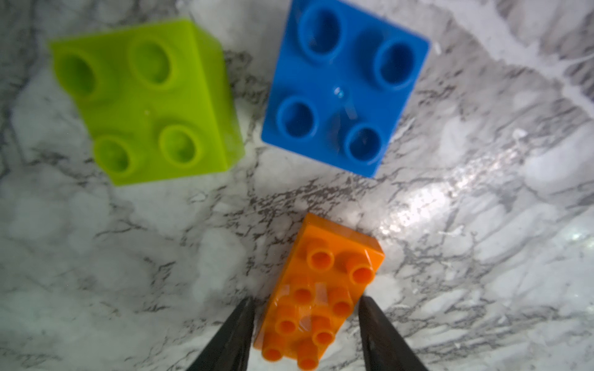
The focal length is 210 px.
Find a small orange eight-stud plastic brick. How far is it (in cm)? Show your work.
Position in the image: (334, 257)
Edge pixels: (277, 280), (352, 313)
Size in the image = √((352 - 277)² + (313 - 280)²) = 82 px
Physical size ≈ 2.9 cm
Distance from the camera = focal length × physical size / size in the image = 210 × 2.9 / 82 = 7.4 cm
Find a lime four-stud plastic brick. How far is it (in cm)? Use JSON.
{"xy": [150, 100], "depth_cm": 4.9}
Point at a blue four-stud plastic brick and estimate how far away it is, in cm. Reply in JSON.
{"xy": [341, 87], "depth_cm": 5.1}
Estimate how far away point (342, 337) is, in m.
0.097
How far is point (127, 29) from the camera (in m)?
0.046
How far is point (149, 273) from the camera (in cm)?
8.2
